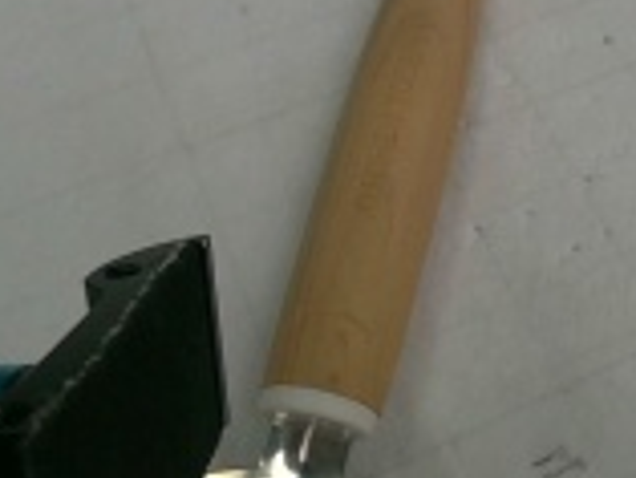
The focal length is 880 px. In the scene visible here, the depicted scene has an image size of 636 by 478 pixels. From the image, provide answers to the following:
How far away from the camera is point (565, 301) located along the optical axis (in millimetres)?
166

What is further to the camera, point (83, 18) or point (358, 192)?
point (83, 18)

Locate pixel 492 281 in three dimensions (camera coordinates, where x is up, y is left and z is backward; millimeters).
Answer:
(-8, -34, -170)

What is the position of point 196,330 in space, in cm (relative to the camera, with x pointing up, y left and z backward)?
(-1.0, 1.3, -10.0)

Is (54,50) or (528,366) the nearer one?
(528,366)

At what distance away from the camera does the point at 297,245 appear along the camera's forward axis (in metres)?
0.18

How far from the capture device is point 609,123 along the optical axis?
0.18 meters

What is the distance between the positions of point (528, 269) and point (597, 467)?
0.04m

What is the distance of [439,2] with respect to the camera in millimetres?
181

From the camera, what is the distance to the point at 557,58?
7.50 inches

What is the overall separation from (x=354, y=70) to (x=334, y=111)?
11mm

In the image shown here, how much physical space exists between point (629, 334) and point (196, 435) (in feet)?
0.32

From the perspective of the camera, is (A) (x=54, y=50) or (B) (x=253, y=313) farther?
(A) (x=54, y=50)

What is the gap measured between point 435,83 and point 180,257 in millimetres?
91

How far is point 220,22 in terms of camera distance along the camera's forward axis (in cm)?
20.4

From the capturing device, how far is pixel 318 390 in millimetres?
145

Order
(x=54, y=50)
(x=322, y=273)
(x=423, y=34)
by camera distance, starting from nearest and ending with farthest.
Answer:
(x=322, y=273) < (x=423, y=34) < (x=54, y=50)

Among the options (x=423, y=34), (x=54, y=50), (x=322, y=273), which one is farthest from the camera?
(x=54, y=50)

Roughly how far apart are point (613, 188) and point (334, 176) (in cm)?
5.8

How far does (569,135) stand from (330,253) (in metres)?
0.06

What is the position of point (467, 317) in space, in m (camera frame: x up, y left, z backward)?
(-0.015, -0.029, -0.167)

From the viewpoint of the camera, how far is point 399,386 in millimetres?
163

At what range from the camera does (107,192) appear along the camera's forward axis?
18.8 centimetres
